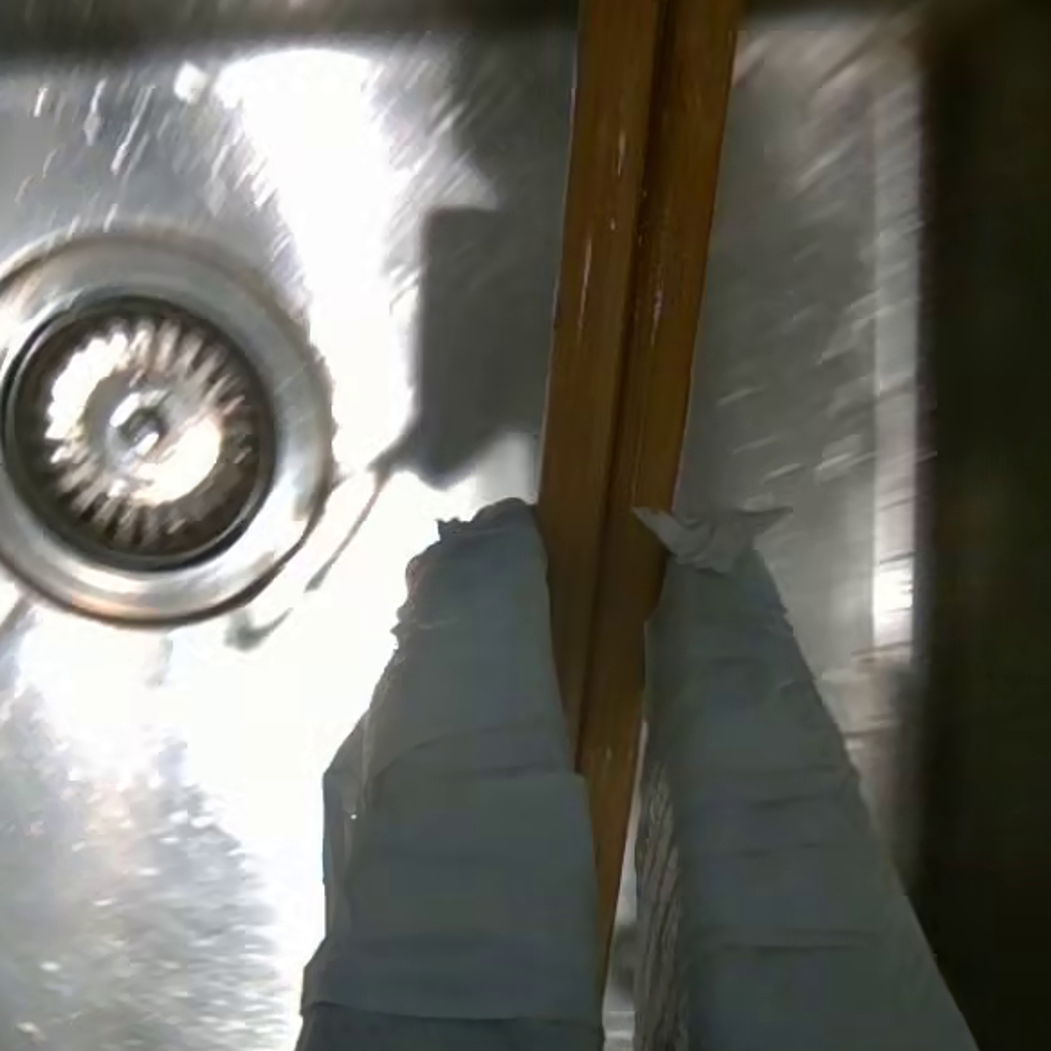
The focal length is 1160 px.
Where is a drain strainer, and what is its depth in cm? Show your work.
Pixel: (136, 426)
Edges: (13, 569), (254, 291)
Size in pixels = √((254 − 13)² + (569 − 291)²) = 368 px
Real size ≈ 11.4 cm
Distance from the camera = focal length × real size / size in pixels = 1160 × 11.4 / 368 = 35.9 cm
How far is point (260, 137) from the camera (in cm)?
33.6
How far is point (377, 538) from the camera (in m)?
0.364
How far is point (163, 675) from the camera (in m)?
0.369
